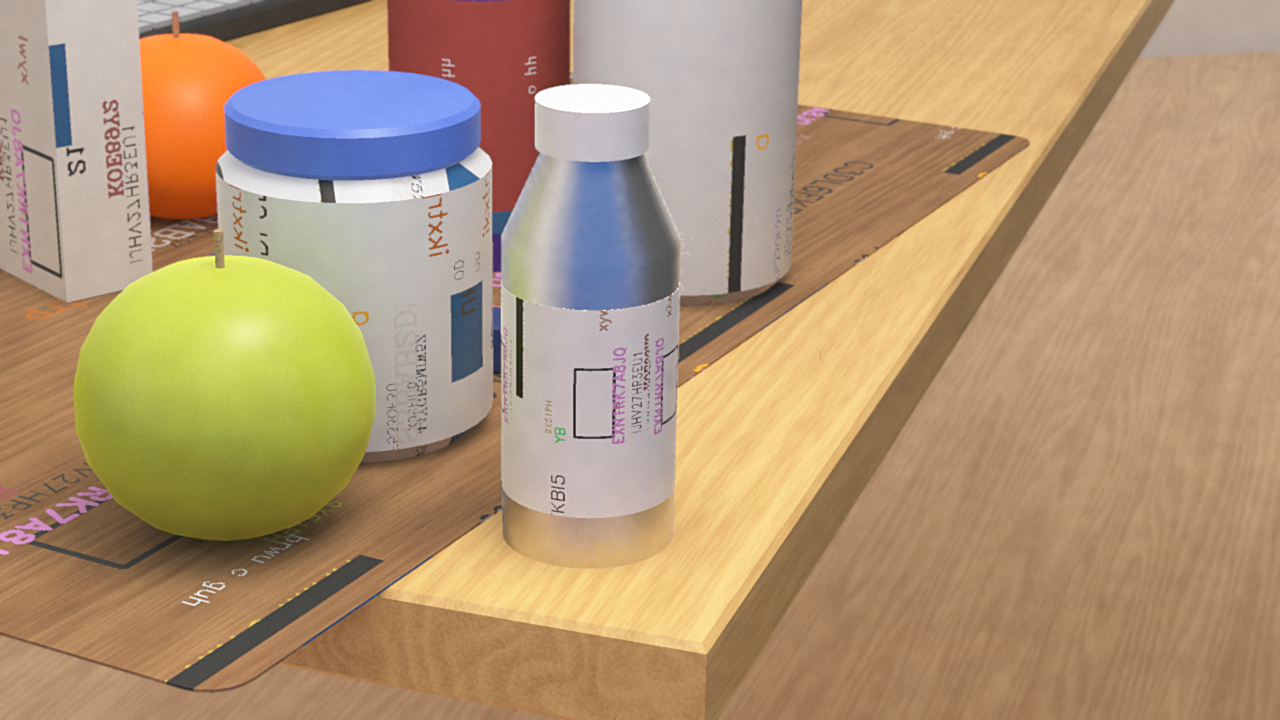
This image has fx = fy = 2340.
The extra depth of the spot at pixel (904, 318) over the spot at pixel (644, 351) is 21.2cm.
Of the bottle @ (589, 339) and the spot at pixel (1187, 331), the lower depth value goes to the bottle @ (589, 339).
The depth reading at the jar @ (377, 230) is 66.5cm.
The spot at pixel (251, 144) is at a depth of 66.9cm.
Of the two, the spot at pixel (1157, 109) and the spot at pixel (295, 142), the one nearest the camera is the spot at pixel (295, 142).
